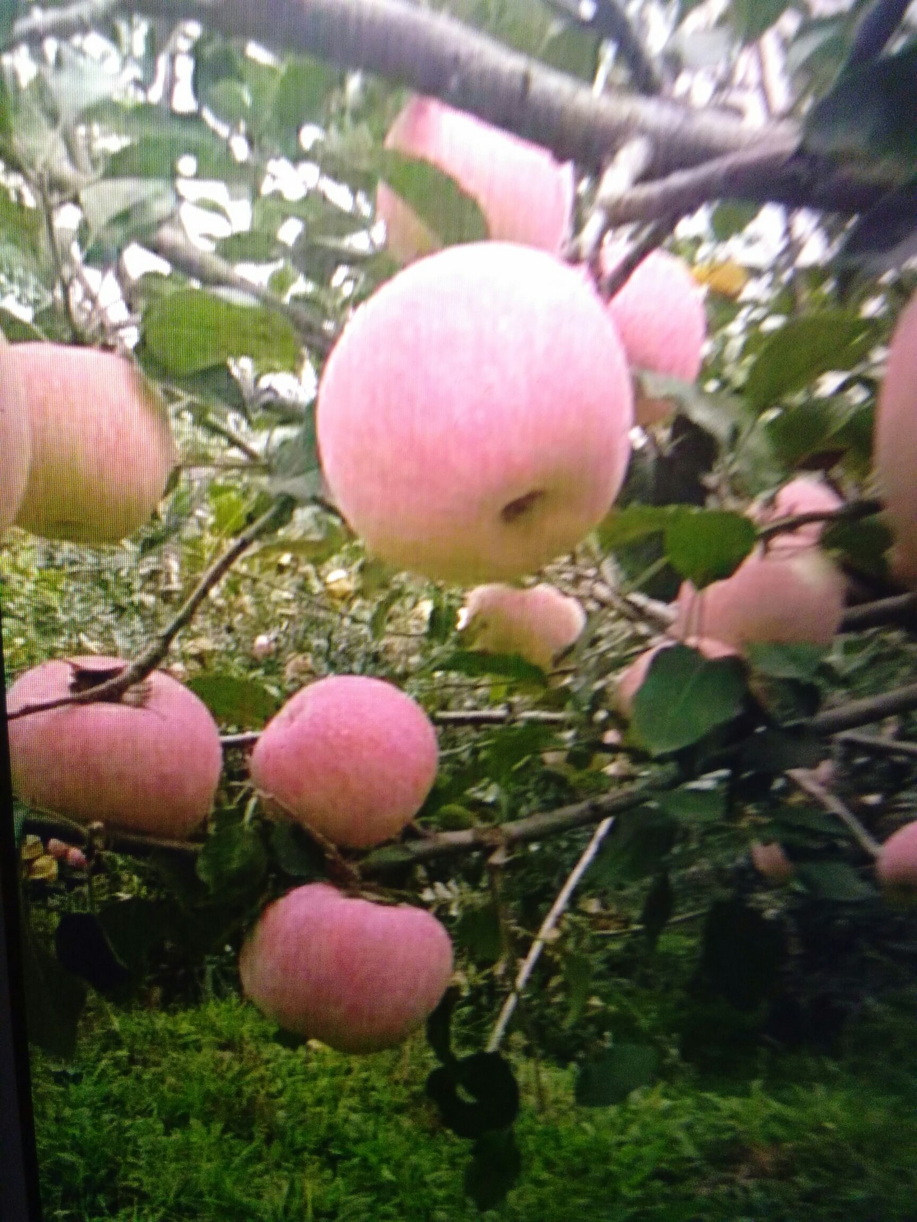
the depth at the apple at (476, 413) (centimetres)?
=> 35.9 centimetres
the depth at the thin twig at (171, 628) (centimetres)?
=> 43.1 centimetres
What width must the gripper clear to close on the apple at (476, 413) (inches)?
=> 3.4 inches
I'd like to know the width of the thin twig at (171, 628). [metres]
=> 0.004 metres
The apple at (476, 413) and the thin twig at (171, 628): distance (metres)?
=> 0.134 metres
